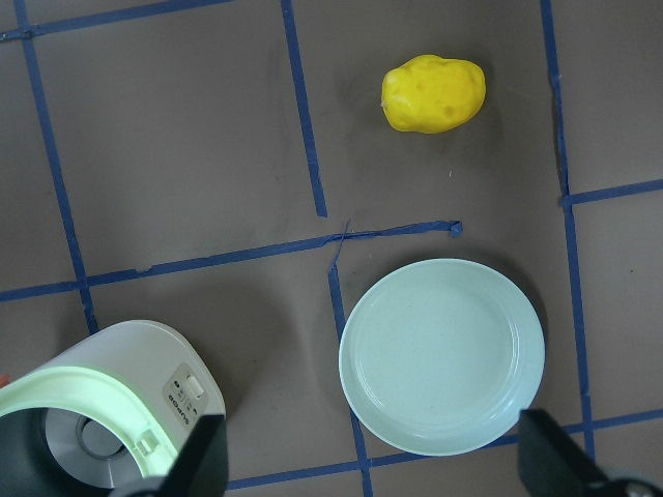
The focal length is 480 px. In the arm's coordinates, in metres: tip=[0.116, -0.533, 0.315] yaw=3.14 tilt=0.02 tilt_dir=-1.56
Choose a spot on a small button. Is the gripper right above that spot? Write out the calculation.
Small button: pixel (193, 389)
Where the gripper would land: (347, 281)
Gap right in the image ≈ -0.134 m
Gap up in the image ≈ -0.077 m
Image right, in the arm's axes = (cos(yaw), sin(yaw)) = (cos(3.14), sin(3.14)) = (-1.000, 0.002)
Image up, in the arm's axes = (-sin(yaw), cos(yaw)) = (-0.002, -1.000)
Move = gap right · image right + gap up · image up = -0.134 · (-1.000, 0.002) + (-0.077) · (-0.002, -1.000) = (0.134, 0.077) m
New position = tip + move = (0.116, -0.533) + (0.134, 0.077) = (0.250, -0.456) m
Length of the move = √(0.134² + 0.077²) = 0.155 m
Lined up (within 0.02 m)? 0.155 ≥ 0.02, so no
